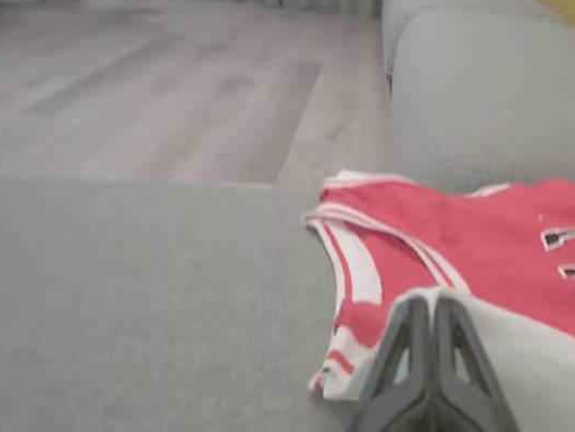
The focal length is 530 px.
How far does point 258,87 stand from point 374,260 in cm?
171.6

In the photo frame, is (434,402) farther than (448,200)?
No

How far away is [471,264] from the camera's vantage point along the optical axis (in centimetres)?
27.0

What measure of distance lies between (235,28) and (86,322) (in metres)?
2.738

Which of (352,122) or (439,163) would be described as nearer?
(439,163)

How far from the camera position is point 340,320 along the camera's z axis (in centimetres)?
23.1

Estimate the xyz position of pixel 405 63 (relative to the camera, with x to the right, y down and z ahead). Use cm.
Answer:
(23.9, -31.0, 108.9)

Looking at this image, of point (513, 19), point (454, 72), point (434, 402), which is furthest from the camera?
point (513, 19)

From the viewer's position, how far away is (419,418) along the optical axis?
7.3 centimetres

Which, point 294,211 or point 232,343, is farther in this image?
point 294,211

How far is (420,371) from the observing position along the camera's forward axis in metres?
0.079

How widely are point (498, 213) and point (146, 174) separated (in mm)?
1073

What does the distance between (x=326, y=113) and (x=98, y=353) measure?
1.532 metres

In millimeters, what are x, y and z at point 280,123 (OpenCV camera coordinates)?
(-11, -265, 1620)

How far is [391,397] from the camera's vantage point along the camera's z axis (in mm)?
76

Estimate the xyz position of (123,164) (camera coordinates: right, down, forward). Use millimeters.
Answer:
(-355, -110, 1338)

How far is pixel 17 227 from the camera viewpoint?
346 millimetres

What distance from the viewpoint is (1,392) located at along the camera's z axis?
0.220m

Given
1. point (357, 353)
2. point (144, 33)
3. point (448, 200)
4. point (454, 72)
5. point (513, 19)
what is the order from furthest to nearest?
1. point (144, 33)
2. point (513, 19)
3. point (454, 72)
4. point (448, 200)
5. point (357, 353)

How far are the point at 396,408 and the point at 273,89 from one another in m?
1.895

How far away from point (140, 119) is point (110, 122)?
79mm

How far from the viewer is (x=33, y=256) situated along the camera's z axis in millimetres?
312

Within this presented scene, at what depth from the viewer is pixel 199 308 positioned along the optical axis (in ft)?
0.842
